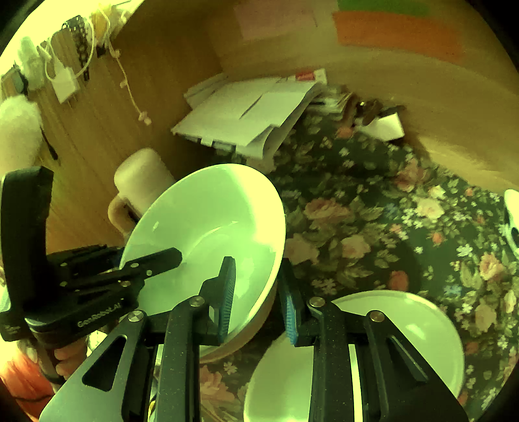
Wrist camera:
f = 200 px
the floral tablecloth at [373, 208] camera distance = 23.6 centimetres
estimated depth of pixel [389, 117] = 20.2 centimetres
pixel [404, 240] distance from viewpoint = 19.2 centimetres
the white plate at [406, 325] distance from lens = 11.5 centimetres
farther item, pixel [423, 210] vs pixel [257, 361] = pixel [423, 210]
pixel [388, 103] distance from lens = 23.4 centimetres
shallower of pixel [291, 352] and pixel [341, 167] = pixel [291, 352]
